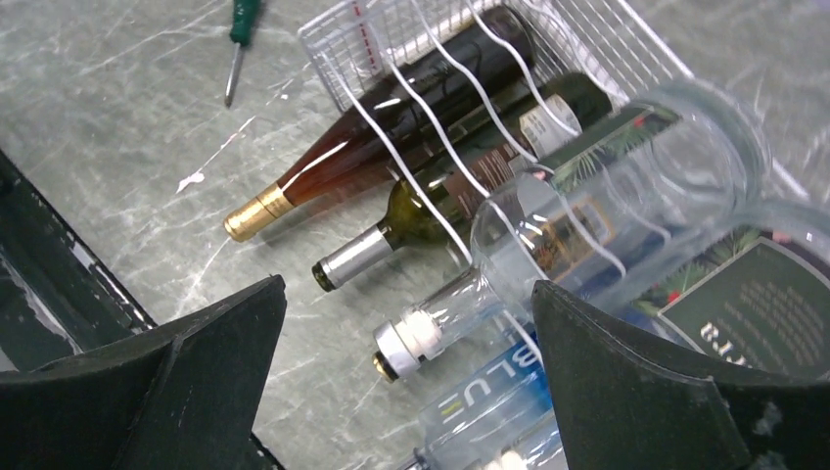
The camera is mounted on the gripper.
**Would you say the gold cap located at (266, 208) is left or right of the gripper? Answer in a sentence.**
It's left for the gold cap located at (266, 208).

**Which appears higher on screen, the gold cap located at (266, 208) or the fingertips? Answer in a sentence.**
The gold cap located at (266, 208) is higher in the frame.

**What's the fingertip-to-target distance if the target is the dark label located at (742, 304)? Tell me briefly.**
Looks like 16.8 cm.

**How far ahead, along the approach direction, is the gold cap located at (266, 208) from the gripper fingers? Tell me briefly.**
18.1 cm forward.

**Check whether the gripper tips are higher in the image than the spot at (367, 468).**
Yes.

